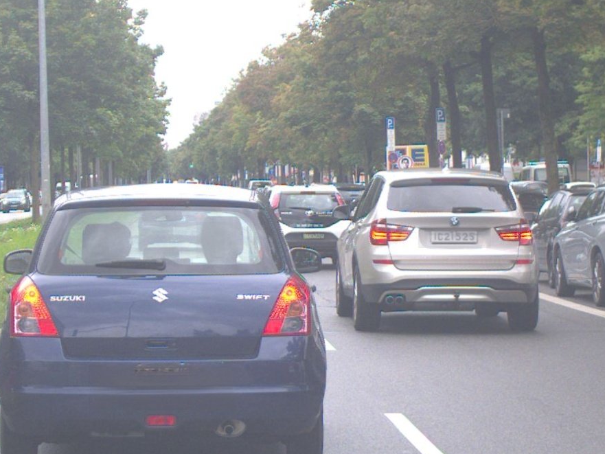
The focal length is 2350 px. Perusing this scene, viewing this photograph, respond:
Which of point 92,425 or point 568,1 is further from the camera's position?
point 568,1

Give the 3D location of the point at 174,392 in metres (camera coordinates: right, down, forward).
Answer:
(-0.60, 0.77, 11.05)

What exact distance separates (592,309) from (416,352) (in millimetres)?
7280

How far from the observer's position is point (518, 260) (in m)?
22.9

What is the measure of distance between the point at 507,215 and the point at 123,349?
1210 cm

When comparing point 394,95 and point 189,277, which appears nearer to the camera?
point 189,277

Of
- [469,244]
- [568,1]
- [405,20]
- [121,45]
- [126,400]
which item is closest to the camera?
[126,400]

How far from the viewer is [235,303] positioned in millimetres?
11152

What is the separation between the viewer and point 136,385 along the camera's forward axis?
11020 mm

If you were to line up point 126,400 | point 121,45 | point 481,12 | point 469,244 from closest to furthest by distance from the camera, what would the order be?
point 126,400, point 469,244, point 481,12, point 121,45

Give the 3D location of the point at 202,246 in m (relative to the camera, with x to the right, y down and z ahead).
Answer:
(-0.47, 0.09, 11.07)

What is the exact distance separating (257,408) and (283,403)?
14 centimetres

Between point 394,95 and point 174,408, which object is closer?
point 174,408

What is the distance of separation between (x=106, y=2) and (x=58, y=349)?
61852 millimetres

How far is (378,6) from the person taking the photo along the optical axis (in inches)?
2617

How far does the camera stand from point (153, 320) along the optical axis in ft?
36.4

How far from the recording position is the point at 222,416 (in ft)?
36.2

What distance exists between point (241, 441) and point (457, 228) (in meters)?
11.9

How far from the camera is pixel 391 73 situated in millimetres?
75948

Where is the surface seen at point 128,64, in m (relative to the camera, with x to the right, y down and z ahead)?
(-5.37, -4.97, 72.36)

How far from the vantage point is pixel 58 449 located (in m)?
11.1

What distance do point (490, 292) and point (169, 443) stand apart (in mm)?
11909

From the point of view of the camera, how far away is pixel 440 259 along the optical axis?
74.8 feet
